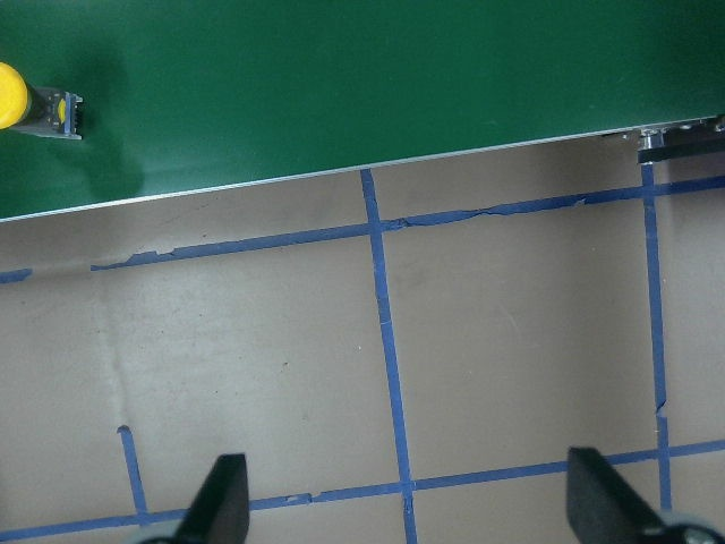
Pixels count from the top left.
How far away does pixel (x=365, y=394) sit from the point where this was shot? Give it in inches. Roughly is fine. 19 in
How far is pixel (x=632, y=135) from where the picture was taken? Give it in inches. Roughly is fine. 17 in
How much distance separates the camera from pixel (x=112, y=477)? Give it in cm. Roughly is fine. 48 cm
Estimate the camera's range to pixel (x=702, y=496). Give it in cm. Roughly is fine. 49 cm
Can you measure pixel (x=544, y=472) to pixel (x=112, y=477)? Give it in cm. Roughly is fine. 40 cm
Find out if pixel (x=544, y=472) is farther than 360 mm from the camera yes
